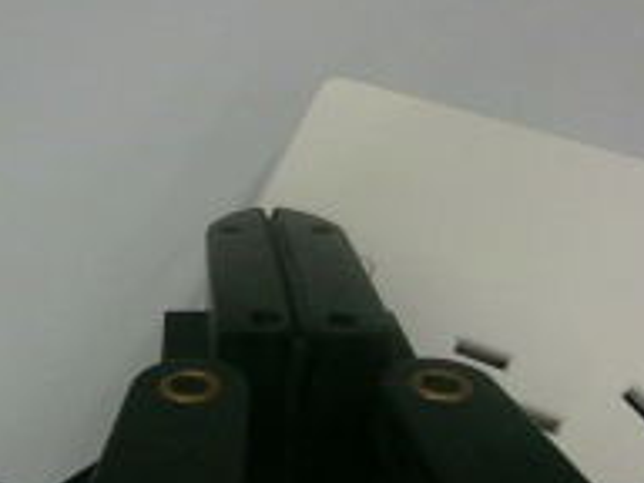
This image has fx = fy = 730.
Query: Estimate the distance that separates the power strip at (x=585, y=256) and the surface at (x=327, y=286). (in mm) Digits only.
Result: 50
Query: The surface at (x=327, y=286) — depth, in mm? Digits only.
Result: 93
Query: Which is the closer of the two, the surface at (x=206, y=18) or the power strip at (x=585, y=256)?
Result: power strip at (x=585, y=256)
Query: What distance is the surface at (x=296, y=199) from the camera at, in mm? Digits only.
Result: 129
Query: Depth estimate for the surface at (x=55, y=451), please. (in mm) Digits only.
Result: 132
